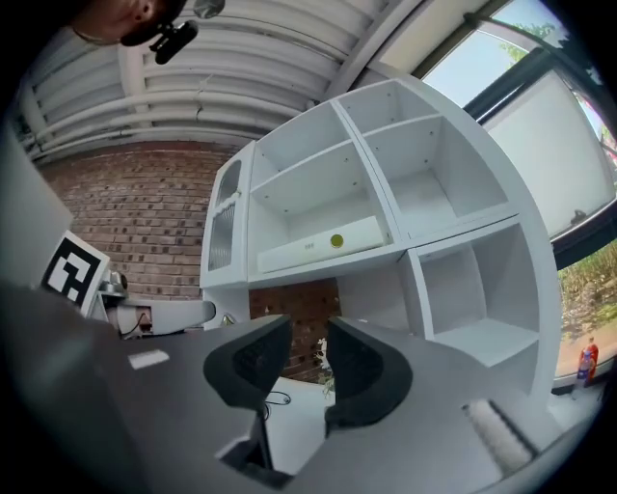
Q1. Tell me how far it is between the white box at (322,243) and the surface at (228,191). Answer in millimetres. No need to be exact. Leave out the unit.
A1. 504

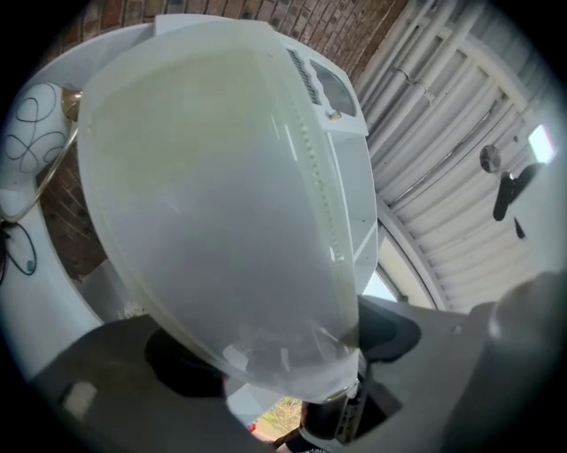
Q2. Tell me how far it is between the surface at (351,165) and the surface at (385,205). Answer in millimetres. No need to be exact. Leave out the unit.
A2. 1089

